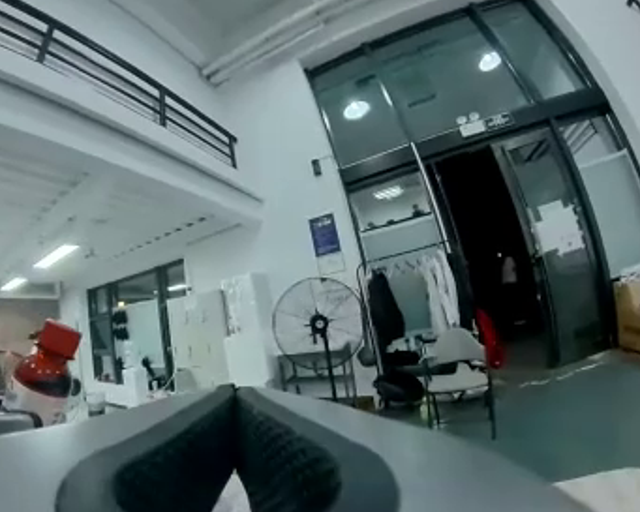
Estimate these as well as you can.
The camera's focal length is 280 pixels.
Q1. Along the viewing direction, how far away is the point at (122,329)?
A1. Roughly 435.1 centimeters from the viewpoint.

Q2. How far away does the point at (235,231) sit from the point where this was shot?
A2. That's 367.5 centimeters.

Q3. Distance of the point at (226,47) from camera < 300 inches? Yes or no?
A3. Yes.

